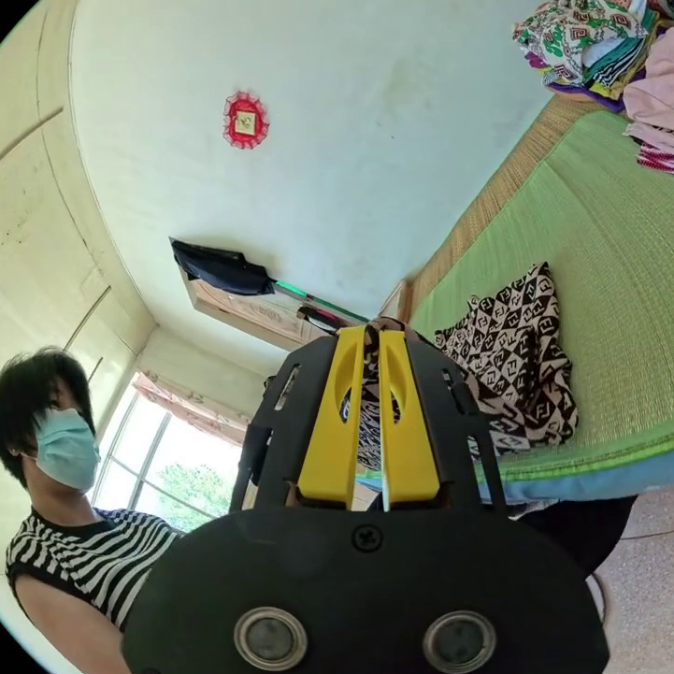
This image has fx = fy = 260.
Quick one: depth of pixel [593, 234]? 30.6 centimetres.
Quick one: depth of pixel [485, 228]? 77.9 centimetres.
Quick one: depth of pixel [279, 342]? 275.5 centimetres.
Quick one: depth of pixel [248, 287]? 178.3 centimetres.
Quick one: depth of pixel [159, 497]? 279.1 centimetres.
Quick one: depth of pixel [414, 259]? 135.3 centimetres.
